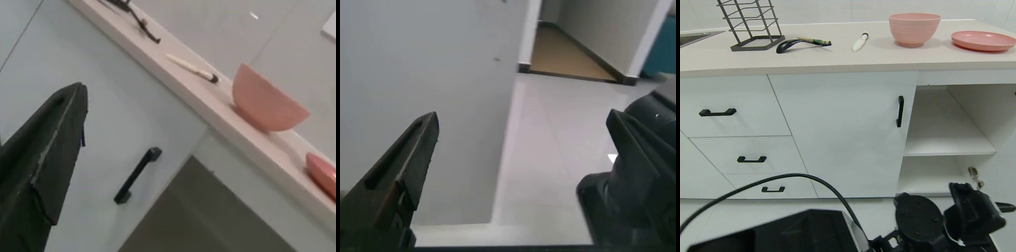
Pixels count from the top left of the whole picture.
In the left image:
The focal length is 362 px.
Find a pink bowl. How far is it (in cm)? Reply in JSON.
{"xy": [268, 100], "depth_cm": 55.4}
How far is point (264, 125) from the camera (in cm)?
57.1
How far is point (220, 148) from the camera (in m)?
0.479
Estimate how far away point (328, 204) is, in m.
0.431
